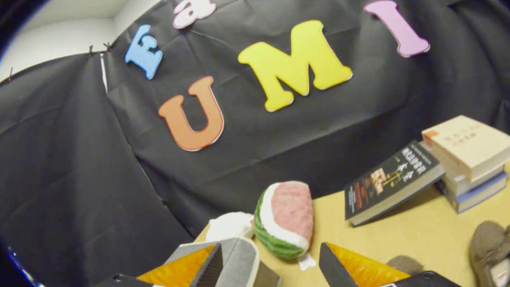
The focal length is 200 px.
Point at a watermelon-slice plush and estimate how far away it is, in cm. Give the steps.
Pixel: (283, 212)
Opposite edges: (253, 220), (313, 220)
Size in pixels = 313 - 253 = 60 px
True size ≈ 14.6 cm
Depth = focal length × true size / size in pixels = 200 × 14.6 / 60 = 48.7 cm
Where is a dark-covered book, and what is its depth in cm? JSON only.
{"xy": [410, 170], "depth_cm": 40.6}
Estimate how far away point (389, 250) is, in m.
0.309
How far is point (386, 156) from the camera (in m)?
0.693
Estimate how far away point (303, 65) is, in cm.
66.7
